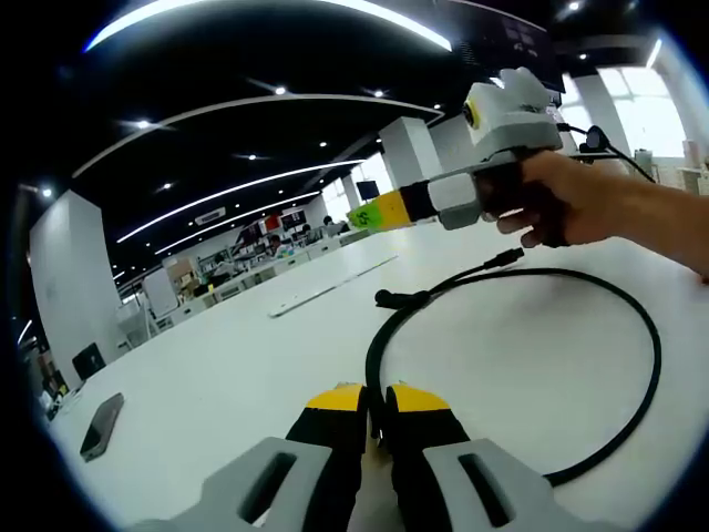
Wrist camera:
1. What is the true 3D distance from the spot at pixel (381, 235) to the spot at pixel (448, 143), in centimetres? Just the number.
496.5
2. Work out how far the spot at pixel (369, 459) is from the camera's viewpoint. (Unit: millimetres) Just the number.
88
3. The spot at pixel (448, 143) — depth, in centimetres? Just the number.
472.7
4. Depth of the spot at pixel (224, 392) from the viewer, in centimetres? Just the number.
17.5
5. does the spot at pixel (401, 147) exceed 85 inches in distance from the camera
Yep
